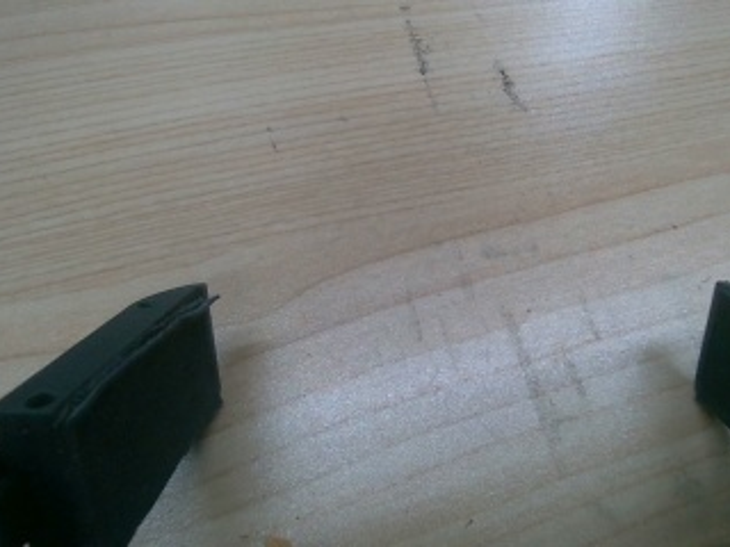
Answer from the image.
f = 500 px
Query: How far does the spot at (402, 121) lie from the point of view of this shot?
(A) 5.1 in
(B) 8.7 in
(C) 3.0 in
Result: (A)
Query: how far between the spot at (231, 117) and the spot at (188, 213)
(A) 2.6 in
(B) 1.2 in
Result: (B)
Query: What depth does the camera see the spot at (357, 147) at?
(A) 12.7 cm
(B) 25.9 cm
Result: (A)
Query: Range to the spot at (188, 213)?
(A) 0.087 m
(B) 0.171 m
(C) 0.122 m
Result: (C)
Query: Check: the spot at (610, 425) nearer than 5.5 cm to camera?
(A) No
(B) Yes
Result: (A)
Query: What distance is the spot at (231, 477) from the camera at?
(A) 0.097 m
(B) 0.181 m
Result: (A)
